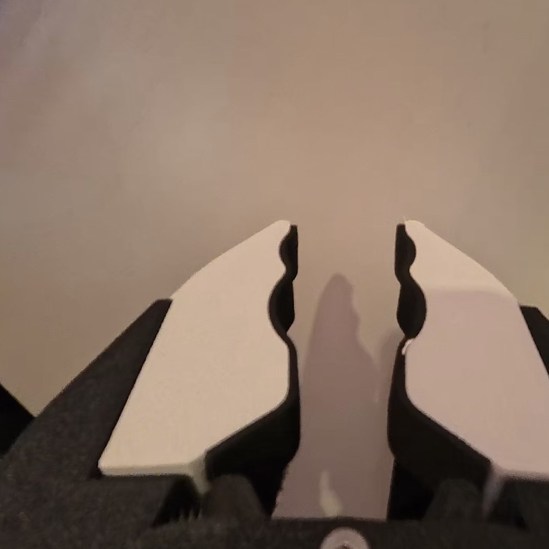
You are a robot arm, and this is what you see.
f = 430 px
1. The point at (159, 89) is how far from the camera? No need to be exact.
13 inches
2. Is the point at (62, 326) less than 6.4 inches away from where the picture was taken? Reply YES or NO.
NO
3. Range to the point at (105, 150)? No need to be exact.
14 inches
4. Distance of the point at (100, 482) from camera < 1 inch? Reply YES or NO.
NO
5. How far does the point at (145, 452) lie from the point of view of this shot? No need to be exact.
3 inches
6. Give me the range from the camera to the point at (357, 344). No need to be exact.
9 inches
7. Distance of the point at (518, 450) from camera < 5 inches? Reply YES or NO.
YES
